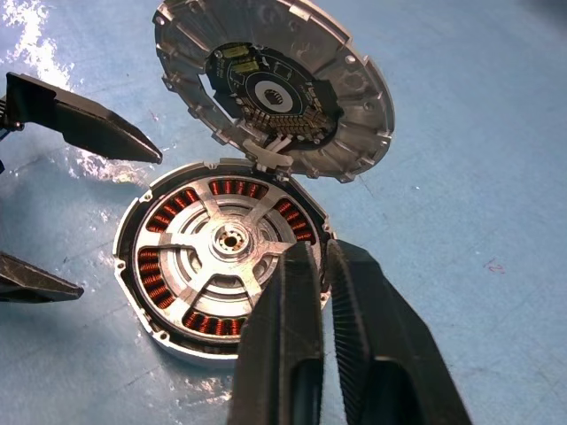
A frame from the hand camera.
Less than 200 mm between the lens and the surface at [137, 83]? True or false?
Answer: false
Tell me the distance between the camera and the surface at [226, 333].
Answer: 149 mm
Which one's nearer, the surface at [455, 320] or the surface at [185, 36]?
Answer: the surface at [185, 36]
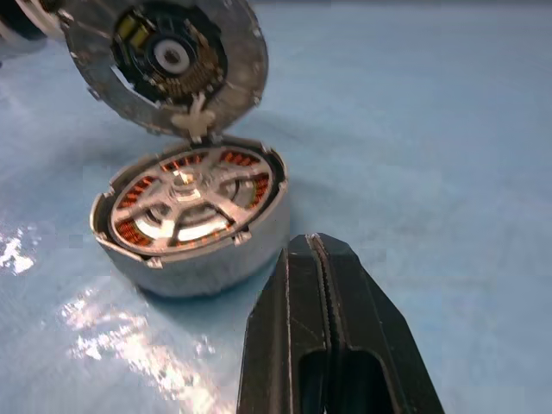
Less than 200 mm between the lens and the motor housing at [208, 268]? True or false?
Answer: true
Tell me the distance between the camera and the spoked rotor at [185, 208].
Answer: 163 mm
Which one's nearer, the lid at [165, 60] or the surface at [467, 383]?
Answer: the surface at [467, 383]
